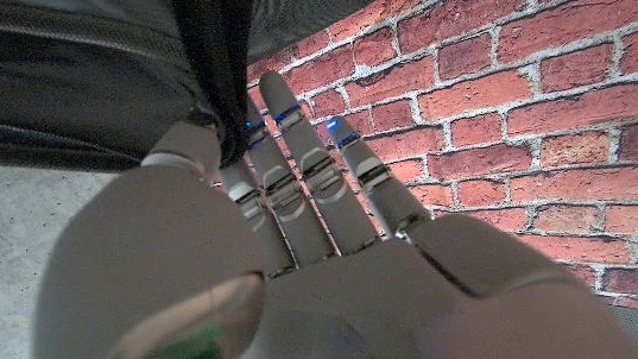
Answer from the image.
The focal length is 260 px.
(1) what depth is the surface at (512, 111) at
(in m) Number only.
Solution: 0.538
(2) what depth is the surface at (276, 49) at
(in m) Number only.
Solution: 0.333
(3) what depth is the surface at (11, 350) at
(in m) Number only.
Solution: 0.570
